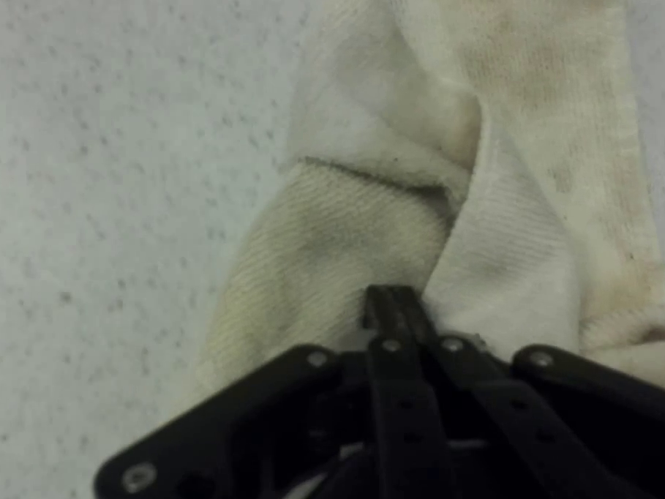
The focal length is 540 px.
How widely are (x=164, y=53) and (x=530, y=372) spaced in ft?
0.46

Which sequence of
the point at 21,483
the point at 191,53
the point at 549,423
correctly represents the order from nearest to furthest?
the point at 549,423
the point at 21,483
the point at 191,53

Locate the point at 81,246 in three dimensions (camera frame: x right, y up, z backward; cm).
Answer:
(-7.5, 0.1, -15.5)

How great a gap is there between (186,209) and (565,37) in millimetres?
145

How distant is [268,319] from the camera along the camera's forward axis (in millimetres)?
157

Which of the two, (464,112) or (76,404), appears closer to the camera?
(76,404)

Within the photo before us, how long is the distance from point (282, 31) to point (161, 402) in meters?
0.12

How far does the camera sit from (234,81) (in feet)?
0.56

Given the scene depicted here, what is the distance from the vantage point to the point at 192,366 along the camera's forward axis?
159 millimetres

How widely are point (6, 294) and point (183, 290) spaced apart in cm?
5.0

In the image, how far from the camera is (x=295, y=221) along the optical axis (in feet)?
0.52

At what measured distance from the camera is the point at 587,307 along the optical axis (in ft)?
0.60

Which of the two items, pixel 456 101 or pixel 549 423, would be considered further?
pixel 456 101

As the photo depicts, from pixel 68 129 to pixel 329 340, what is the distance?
10.2 cm

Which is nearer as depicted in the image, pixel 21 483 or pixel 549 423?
pixel 549 423

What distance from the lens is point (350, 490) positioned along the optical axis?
0.09 metres

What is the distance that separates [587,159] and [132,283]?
15.7 cm

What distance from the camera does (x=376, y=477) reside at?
3.15 inches

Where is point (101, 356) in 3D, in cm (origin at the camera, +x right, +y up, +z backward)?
(-6.9, -3.2, -15.4)

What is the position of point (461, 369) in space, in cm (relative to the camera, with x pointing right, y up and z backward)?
(2.8, -2.6, -12.0)

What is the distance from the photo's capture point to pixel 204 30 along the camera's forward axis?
17.1 cm

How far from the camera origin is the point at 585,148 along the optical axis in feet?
0.63

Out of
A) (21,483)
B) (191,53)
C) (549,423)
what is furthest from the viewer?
(191,53)
